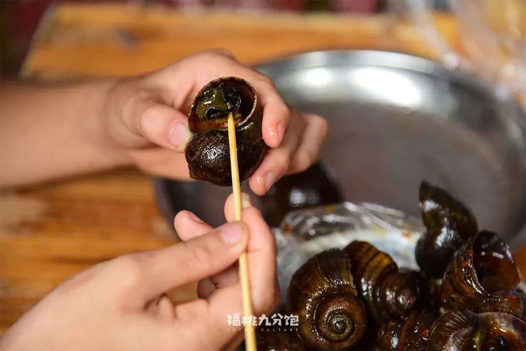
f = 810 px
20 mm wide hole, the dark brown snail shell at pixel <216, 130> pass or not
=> no
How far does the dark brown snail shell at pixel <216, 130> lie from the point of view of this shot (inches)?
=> approx. 15.7 in
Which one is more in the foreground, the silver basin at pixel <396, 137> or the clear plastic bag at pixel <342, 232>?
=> the clear plastic bag
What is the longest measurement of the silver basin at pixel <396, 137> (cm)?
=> approx. 27.1 cm
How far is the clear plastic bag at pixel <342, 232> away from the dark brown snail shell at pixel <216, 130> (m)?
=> approx. 0.115 m
